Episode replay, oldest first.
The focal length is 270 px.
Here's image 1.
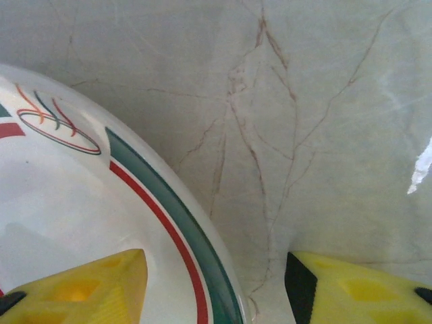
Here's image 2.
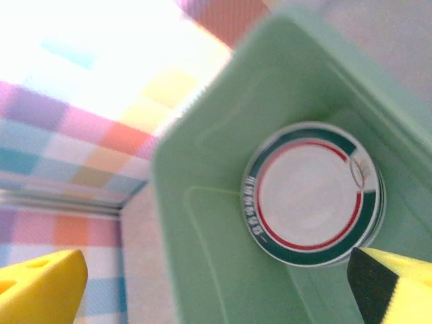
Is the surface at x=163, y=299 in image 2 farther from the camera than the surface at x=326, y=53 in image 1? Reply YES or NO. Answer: YES
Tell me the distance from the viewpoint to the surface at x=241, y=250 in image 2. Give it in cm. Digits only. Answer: 34.7
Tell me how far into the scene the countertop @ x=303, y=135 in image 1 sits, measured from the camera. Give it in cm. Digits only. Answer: 7.3
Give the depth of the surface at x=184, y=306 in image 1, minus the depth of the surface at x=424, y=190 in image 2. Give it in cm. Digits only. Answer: -18.2
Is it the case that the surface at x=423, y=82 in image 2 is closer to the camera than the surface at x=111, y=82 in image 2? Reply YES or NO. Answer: YES
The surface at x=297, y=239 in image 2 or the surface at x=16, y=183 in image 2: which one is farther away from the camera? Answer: surface at x=16, y=183 in image 2
